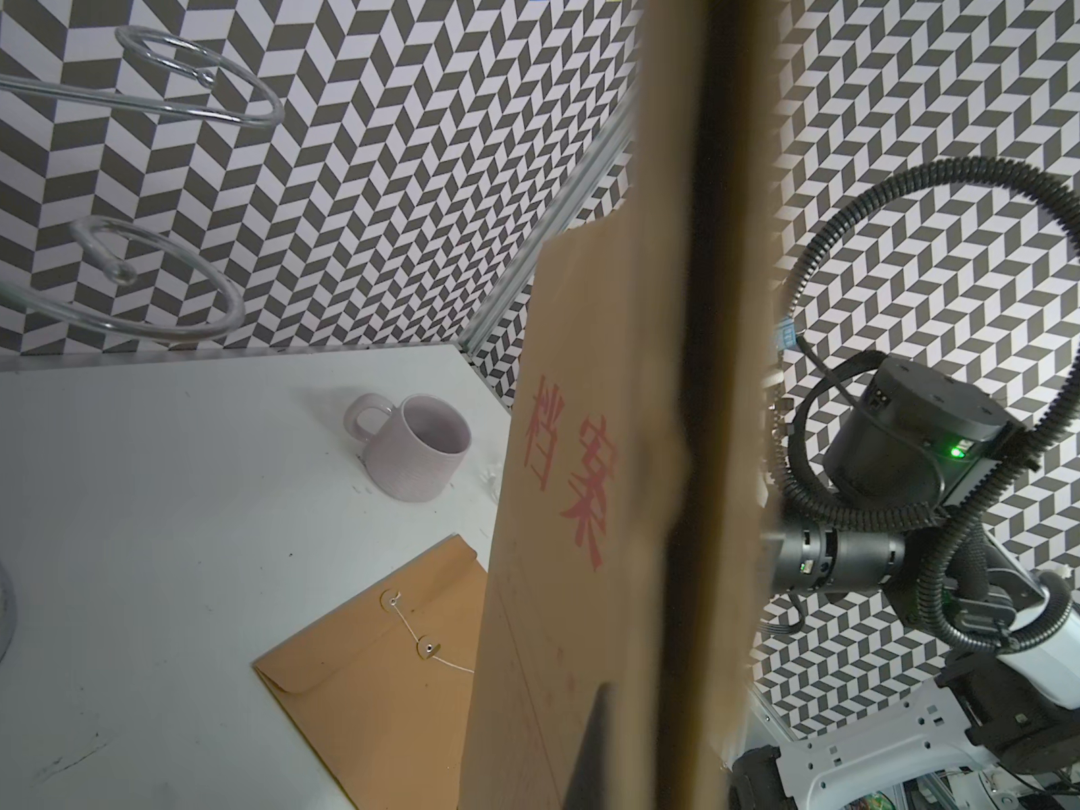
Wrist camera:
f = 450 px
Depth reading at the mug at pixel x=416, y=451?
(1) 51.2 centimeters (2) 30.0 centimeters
1
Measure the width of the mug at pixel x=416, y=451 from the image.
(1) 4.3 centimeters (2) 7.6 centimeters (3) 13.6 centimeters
3
